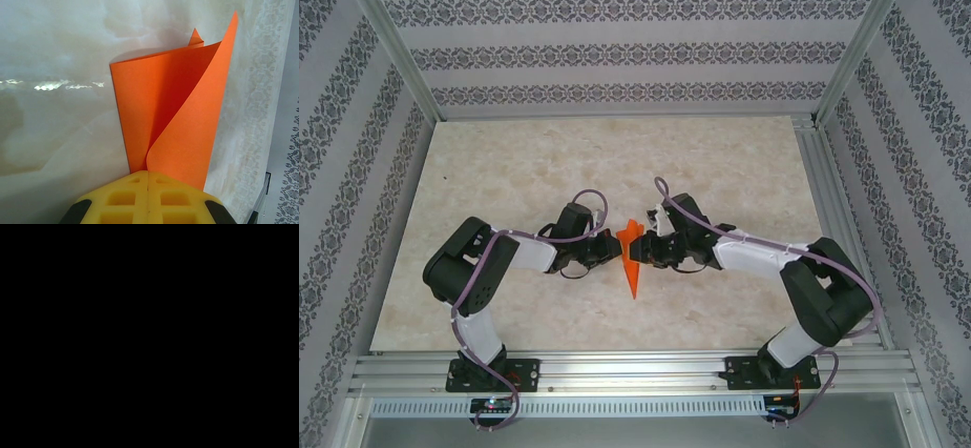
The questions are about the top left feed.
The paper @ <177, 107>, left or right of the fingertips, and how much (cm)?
1.5 centimetres to the right

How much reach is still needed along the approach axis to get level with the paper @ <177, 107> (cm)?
about 1.5 centimetres

